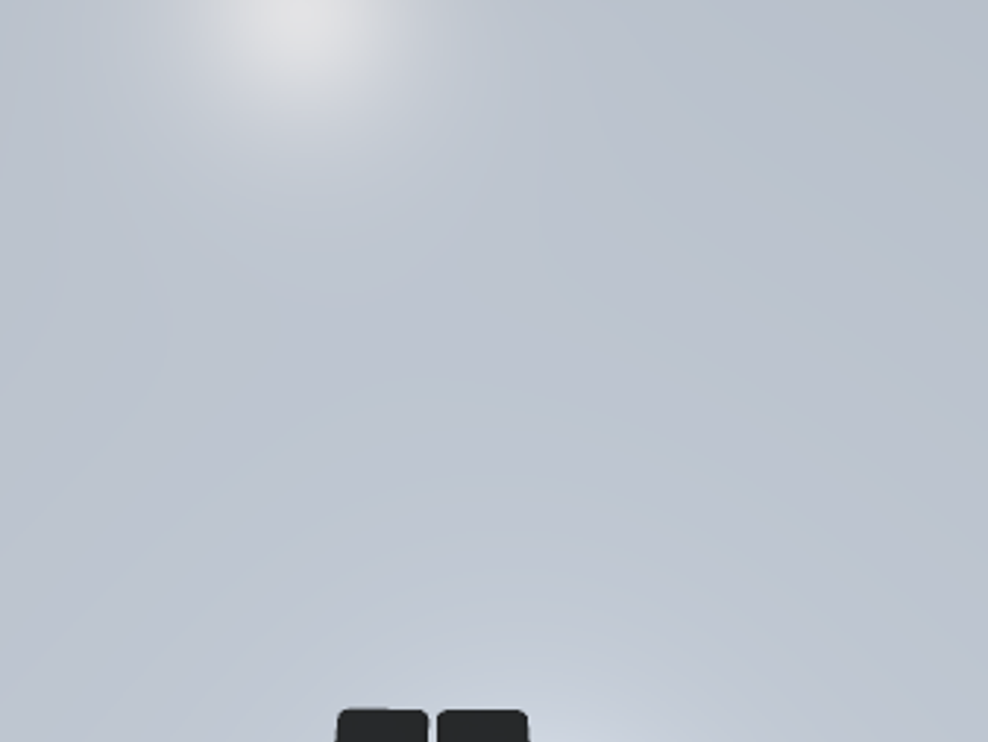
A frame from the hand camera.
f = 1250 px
**How far does the hand need to go straight ahead to be even with the spot at column 690, row 277?**
6.6 cm

**Is the spot at column 690, row 277 positioned to the left or right of the gripper in this frame?**
right

**Identify whether the end effector should move up or down in the wrist image to point at the spot at column 690, row 277.**
up

